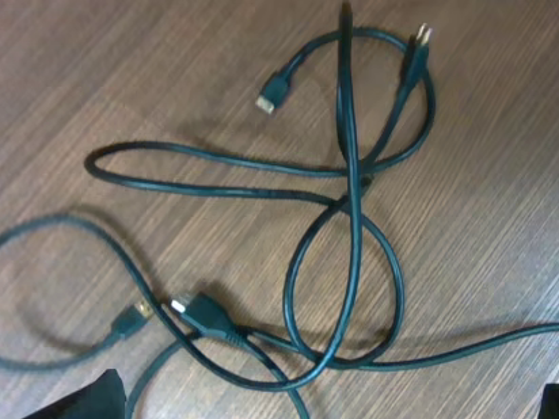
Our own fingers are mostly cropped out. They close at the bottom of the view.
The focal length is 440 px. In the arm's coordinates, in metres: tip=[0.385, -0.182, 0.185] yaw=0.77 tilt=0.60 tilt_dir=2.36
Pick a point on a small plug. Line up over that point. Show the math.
Small plug: pixel (204, 316)
Where the gripper would land: (343, 348)
Error right in the image ≈ -0.088 m
Error up in the image ≈ 0.020 m
Image right, in the arm's axes = (cos(yaw), sin(yaw)) = (cos(0.77), sin(0.77)) = (0.718, 0.696)
Image up, in the arm's axes = (-sin(yaw), cos(yaw)) = (-0.696, 0.718)
Move = error right * image right + error up * image up = -0.088 * (0.718, 0.696) + 0.020 * (-0.696, 0.718) = (-0.077, -0.047) m
New position = tip + move = (0.385, -0.182) + (-0.077, -0.047) = (0.308, -0.229) m
Length of the move = sqrt((-0.077)^2 + (-0.047)^2) = 0.090 m
Lined up to begin with (within 0.02 m)? 0.090 >= 0.02, so no
